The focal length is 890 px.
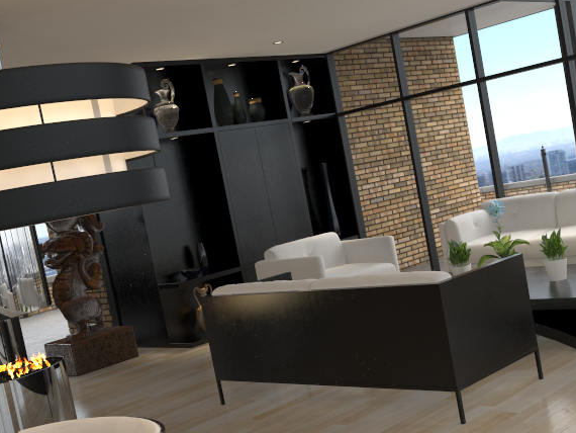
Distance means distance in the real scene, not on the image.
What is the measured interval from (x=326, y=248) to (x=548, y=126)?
2.41m

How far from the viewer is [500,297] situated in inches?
192

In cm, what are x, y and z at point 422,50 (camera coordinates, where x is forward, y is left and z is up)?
(928, -141, 173)

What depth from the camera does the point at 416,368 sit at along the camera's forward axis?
4.72 meters

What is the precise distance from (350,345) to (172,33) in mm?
3460

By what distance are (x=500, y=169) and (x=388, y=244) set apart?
1.64 m

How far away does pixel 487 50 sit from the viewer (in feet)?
28.6

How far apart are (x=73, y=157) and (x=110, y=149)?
0.08m

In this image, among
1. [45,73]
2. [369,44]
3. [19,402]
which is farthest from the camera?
[369,44]

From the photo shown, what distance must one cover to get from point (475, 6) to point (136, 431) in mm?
7007

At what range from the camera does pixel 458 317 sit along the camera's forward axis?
4596mm

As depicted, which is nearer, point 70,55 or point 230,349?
point 230,349

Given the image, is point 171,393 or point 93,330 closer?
point 171,393

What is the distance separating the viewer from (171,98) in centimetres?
915

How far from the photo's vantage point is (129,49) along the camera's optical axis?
774 centimetres

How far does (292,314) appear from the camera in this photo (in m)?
5.36

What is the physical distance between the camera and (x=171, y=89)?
8.94m

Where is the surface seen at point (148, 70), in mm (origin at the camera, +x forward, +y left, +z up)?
(8818, 1346, 1408)

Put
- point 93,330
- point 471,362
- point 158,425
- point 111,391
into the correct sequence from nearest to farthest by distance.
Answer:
point 158,425 < point 471,362 < point 111,391 < point 93,330

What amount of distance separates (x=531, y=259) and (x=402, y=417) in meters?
3.20

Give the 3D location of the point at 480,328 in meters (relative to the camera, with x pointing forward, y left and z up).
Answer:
(4.72, -1.04, -0.60)

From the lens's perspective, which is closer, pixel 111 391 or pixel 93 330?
pixel 111 391

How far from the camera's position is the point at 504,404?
475 cm
